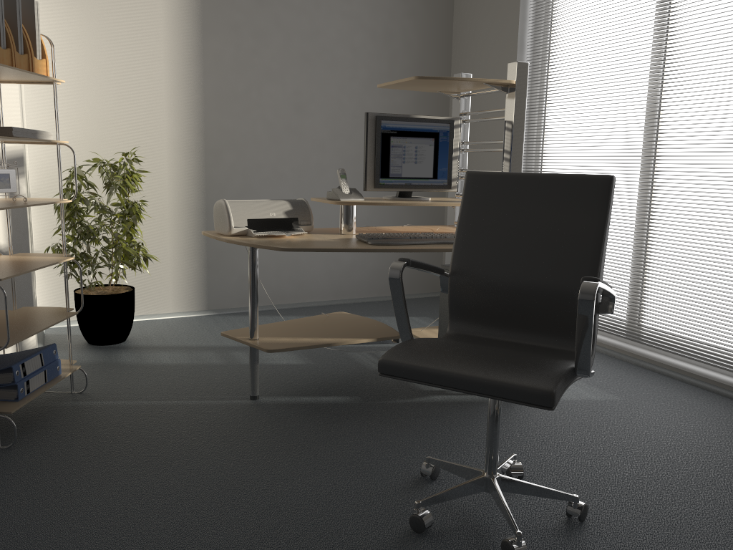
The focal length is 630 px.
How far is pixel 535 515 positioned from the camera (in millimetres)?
1967

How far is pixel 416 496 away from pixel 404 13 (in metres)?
3.80

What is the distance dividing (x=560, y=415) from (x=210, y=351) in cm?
193

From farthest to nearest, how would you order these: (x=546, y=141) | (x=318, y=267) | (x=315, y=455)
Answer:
(x=318, y=267)
(x=546, y=141)
(x=315, y=455)

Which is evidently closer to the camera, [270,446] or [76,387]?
[270,446]

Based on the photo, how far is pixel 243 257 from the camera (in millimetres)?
4520

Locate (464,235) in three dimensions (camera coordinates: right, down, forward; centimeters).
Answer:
(33, -13, 214)

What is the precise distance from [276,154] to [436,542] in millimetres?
3249

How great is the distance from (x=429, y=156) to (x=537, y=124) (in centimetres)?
155

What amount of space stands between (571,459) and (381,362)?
1.04m

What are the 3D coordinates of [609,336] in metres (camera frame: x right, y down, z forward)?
(1.49, 0.38, 3.90)

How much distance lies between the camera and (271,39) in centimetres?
435

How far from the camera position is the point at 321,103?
4586 mm

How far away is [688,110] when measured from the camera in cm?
338

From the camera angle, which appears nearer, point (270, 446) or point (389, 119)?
point (270, 446)

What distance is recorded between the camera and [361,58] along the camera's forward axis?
15.3 feet

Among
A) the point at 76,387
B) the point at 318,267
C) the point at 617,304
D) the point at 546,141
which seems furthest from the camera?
the point at 318,267

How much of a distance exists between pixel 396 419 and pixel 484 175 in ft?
3.70

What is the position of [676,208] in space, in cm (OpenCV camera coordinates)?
(170, -36, 348)

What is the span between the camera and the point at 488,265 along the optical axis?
6.82 ft

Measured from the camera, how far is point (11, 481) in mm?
2101

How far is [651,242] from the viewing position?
364 cm

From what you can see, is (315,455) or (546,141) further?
(546,141)
